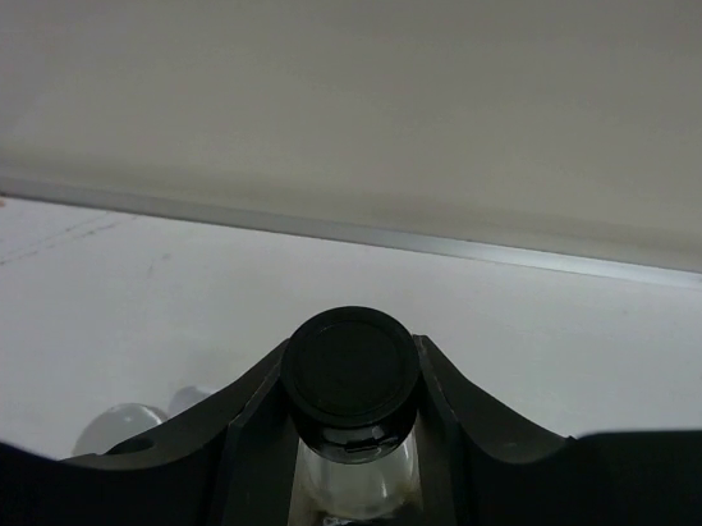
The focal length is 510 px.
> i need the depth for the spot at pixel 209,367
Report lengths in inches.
18.6 inches
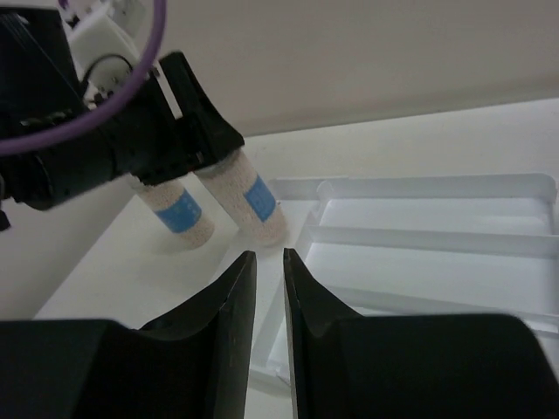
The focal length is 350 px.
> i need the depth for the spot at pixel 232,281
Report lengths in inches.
4.1 inches
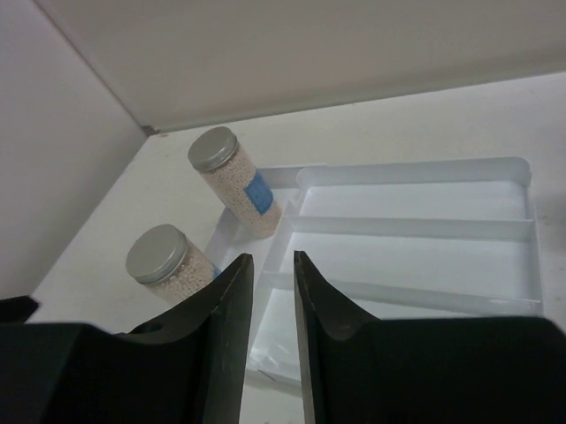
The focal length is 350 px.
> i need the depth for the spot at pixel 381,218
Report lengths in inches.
15.4 inches
